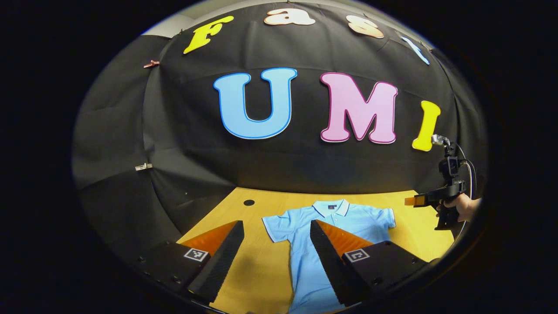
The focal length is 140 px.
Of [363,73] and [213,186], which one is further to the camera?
[213,186]

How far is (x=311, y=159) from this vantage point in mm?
564

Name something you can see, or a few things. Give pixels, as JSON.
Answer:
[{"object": "table", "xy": [418, 226]}, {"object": "shirt", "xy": [331, 222]}]

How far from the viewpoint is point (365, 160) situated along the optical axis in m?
0.53

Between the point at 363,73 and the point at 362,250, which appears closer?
the point at 362,250

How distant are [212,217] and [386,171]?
0.80 m

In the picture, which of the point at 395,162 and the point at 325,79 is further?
the point at 395,162

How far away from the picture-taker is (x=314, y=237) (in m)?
0.13

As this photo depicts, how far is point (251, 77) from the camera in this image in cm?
45.4

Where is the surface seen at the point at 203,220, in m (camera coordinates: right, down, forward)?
(-0.315, 0.277, 0.455)

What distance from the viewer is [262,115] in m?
0.50

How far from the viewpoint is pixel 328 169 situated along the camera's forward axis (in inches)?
22.83

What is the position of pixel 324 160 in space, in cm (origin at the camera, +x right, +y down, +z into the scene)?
(17.5, 0.0, 55.7)

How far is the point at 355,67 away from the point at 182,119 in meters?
0.82

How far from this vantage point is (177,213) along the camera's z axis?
56.1 centimetres

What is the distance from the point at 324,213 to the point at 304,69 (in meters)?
0.65

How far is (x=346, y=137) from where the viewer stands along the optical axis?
494 millimetres

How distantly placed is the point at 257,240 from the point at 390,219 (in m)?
0.52
